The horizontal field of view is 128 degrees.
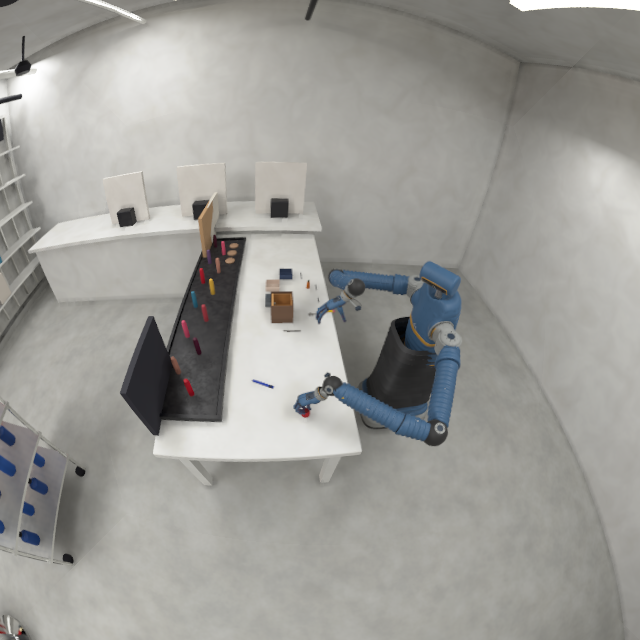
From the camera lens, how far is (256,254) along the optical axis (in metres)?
2.398

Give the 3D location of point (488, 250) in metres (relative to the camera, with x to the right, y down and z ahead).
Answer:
(2.363, -0.975, 3.456)

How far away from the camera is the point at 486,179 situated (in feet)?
10.434

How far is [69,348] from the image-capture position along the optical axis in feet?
7.509

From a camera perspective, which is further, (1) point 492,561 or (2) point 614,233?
(2) point 614,233

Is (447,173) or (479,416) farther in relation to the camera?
(447,173)

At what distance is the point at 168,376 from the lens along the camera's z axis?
137.6 centimetres

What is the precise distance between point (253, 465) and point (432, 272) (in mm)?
1718

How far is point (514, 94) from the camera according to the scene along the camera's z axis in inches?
89.19

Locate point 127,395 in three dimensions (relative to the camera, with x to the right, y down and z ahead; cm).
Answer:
(-74.4, 29.2, 90.7)

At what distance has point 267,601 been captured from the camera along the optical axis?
112.2 cm

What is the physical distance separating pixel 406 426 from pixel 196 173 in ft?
9.076

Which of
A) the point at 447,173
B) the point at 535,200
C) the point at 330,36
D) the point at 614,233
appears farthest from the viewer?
the point at 447,173

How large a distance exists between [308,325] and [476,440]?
1776 millimetres

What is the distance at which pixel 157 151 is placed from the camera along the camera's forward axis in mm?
2504

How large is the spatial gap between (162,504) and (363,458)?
1.511 m

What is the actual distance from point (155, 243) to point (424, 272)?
101.91 inches

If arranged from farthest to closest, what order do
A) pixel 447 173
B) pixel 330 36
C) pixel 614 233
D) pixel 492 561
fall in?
1. pixel 447 173
2. pixel 330 36
3. pixel 614 233
4. pixel 492 561

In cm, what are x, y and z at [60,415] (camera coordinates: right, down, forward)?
(-236.7, 87.1, 174.4)

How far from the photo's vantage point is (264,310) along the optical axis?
1881mm

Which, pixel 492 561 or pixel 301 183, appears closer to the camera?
pixel 492 561

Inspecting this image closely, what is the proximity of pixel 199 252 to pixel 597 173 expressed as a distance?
4.139m

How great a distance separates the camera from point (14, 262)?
83.69 inches
